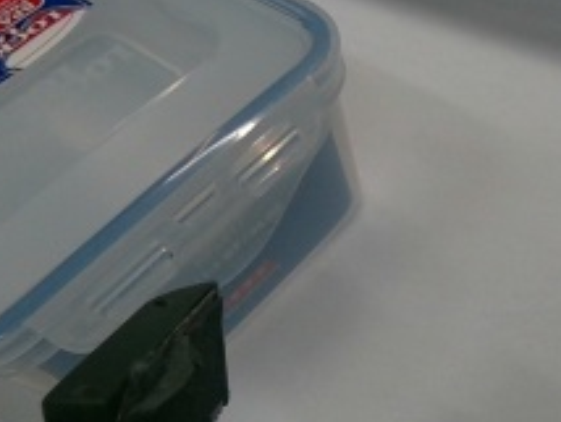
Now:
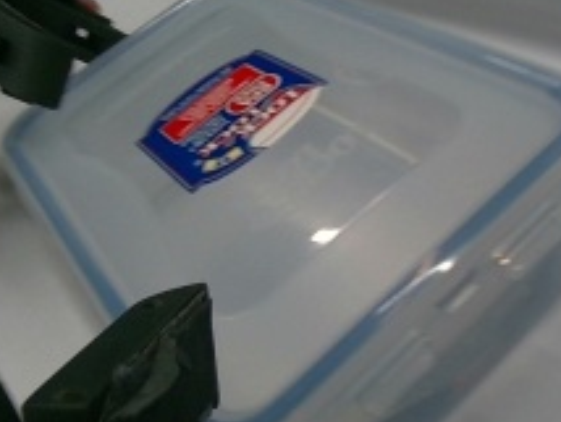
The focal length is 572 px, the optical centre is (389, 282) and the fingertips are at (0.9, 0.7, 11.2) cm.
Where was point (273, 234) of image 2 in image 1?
[22, 155]
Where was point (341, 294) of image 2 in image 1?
[89, 209]
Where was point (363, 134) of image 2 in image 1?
[121, 58]
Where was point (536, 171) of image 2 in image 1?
[274, 93]
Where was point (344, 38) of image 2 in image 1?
out of view
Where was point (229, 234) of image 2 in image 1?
out of view
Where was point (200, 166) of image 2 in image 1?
out of view
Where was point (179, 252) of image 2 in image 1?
out of view
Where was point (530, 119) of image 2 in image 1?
[280, 45]
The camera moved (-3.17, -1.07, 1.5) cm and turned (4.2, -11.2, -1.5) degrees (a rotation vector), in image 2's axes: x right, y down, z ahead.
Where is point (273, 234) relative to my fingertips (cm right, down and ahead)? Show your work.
Same point in image 1: (22, 155)
Lens distortion: small
Without the rotation = (22, 155) rotated by (-4.2, 11.2, 1.5) degrees = (170, 201)
Disparity in x = 170 - 273 = -103 px
Pixels from centre = 170 - 389 = -219 px
Depth = (focal length * move right - pixels from centre * move ahead) / disparity = (572 * (-3.17) - (-219) * 1.5) / (-103) = (-1813.24 - (-328.5)) / (-103) = -1484.74 / (-103) = 14.4 cm
Right of the camera = (x - centre x) * depth / focal length = (273 - 389) * 14.4 / 572 = -2.9 cm
Down from the camera = (y - centre y) * depth / focal length = (234 - 282) * 14.4 / 572 = -1.2 cm
From the fingertips = (right, down, depth) - fingertips = (-2.9, -1.2, 14.4) - (0.9, 0.7, 11.2) = (-3.8, -1.9, 3.2) cm
Between the fingers? no
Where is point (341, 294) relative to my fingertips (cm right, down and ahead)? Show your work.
Same point in image 1: (89, 209)
Lens distortion: small
Without the rotation = (89, 209) rotated by (-4.2, 11.2, 1.5) degrees = (223, 250)
Disparity in x = 223 - 341 = -118 px
Pixels from centre = 223 - 389 = -166 px
Depth = (focal length * move right - pixels from centre * move ahead) / disparity = (572 * (-3.17) - (-166) * 1.5) / (-118) = (-1813.24 - (-249)) / (-118) = -1564.24 / (-118) = 13.3 cm
Right of the camera = (x - centre x) * depth / focal length = (341 - 389) * 13.3 / 572 = -1.1 cm
Down from the camera = (y - centre y) * depth / focal length = (294 - 282) * 13.3 / 572 = 0.3 cm
From the fingertips = (right, down, depth) - fingertips = (-1.1, 0.3, 13.3) - (0.9, 0.7, 11.2) = (-2.0, -0.4, 2.1) cm
Between the fingers? no
